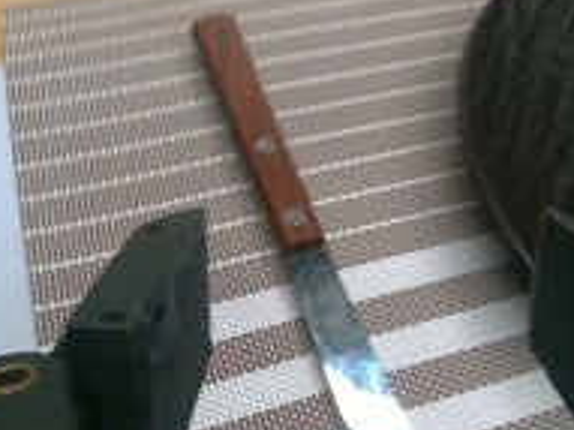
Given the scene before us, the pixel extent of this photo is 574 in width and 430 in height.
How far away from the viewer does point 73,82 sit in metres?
0.235

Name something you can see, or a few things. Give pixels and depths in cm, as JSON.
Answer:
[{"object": "knife", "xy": [317, 275], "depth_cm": 18.9}]

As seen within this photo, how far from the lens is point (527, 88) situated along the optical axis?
0.712ft

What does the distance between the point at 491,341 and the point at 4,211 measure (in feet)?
0.498

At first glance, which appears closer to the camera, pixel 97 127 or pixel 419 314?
pixel 419 314

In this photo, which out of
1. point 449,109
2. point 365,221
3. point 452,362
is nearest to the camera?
point 452,362

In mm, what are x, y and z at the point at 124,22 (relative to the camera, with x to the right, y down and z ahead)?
(-61, -73, 254)

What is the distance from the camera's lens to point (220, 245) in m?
0.199

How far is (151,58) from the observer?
0.242 m

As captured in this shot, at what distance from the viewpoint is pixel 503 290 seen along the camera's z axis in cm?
19.3

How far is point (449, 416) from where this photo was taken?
0.171 m

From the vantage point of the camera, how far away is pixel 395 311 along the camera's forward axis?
0.617ft

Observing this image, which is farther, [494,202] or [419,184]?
[419,184]

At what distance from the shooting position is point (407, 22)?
25.7 cm

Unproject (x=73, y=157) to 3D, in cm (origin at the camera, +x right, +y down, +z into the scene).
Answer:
(-6.9, -1.8, 21.6)

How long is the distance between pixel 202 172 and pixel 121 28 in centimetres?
7.7

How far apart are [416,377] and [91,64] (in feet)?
0.518
